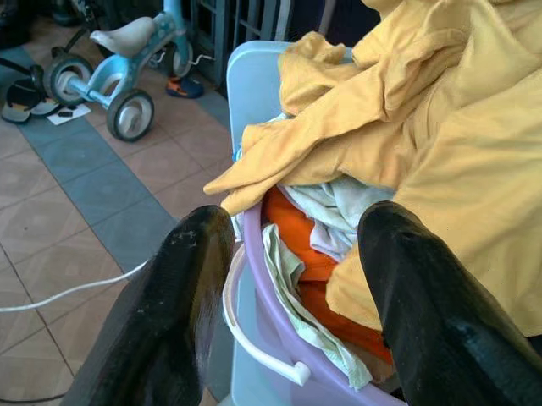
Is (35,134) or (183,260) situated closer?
(183,260)

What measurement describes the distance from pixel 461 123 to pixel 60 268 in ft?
3.094

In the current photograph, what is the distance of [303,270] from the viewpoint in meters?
0.255

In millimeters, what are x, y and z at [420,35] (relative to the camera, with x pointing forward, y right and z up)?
(216, 94, 108)

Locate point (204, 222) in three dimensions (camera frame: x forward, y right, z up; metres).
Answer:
(0.083, -0.016, -0.005)

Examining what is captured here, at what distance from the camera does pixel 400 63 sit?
212 mm

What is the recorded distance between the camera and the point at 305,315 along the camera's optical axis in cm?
21.8

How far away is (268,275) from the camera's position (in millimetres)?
246

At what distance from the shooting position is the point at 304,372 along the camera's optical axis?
21.8cm

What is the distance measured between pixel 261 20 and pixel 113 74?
0.502 m

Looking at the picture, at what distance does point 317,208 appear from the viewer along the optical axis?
0.263m

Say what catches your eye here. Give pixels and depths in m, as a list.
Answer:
- white handle (261,355): 0.242 m

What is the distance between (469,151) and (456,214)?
0.107ft

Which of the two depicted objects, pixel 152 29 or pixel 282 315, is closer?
pixel 282 315

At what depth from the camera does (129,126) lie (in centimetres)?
104.5

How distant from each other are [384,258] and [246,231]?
20.0 cm

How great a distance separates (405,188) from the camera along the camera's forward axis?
0.653ft
